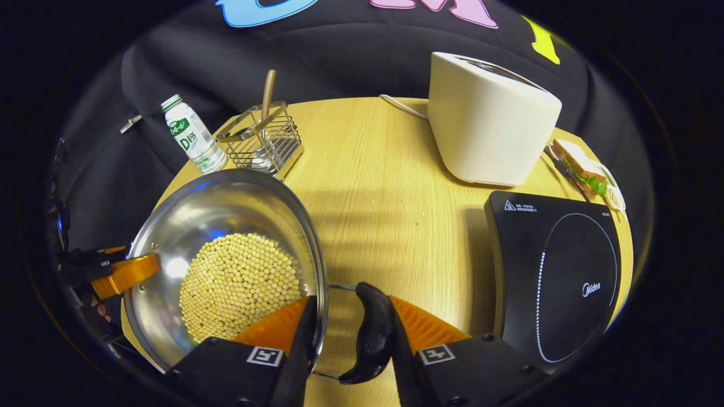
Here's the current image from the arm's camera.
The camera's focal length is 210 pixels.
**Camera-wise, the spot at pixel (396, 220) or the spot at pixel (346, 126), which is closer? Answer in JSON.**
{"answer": "spot at pixel (396, 220)"}

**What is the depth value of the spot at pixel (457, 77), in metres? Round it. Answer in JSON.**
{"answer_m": 0.17}

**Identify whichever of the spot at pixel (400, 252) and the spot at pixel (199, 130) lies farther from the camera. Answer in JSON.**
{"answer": "spot at pixel (199, 130)"}

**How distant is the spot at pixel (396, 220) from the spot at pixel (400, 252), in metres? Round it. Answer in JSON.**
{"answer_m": 0.04}

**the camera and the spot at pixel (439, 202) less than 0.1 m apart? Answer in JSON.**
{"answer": false}

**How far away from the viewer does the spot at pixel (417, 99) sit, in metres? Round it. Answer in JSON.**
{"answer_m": 0.45}

